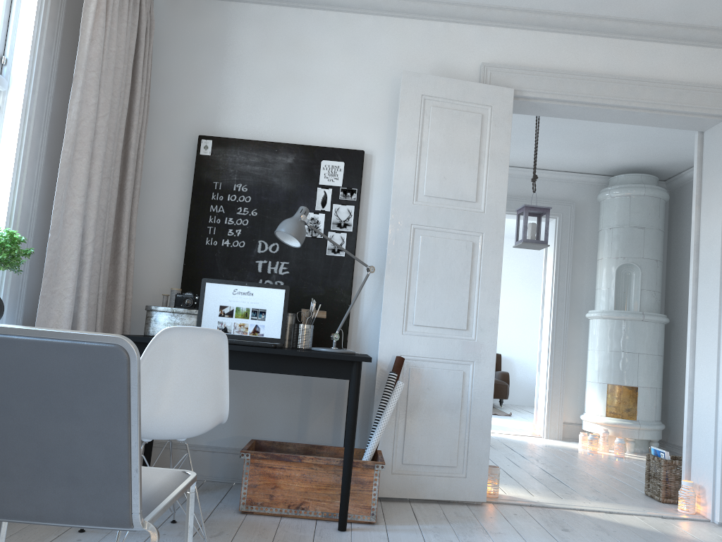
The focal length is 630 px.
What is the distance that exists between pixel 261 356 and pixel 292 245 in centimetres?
63

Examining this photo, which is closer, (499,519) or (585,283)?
(499,519)

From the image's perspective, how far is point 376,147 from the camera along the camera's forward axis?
363 cm

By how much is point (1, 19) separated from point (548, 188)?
17.7 ft

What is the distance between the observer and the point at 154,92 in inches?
143

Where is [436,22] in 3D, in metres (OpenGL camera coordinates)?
(0.45, 1.54, -3.71)

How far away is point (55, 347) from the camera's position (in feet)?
3.68

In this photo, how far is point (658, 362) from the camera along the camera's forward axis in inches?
237

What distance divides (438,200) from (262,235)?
1.00 m

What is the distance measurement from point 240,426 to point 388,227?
137 cm

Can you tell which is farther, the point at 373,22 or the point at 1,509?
the point at 373,22

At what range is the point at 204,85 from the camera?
3.64m

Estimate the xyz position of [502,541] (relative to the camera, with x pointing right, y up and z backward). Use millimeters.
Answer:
(627, -1148, -2773)

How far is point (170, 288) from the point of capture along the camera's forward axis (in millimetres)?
3266

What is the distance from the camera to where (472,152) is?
3.53 m

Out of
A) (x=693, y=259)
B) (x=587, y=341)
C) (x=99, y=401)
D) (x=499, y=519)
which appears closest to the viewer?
(x=99, y=401)

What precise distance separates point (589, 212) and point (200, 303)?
4931 millimetres

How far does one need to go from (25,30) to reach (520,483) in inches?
147

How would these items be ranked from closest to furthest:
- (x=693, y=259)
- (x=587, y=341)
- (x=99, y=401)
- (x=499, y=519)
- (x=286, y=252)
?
1. (x=99, y=401)
2. (x=499, y=519)
3. (x=286, y=252)
4. (x=693, y=259)
5. (x=587, y=341)

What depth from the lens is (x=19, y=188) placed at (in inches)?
106

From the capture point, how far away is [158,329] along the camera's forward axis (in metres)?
3.14

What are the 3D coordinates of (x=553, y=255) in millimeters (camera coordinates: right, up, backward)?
(2056, 284, -6664)
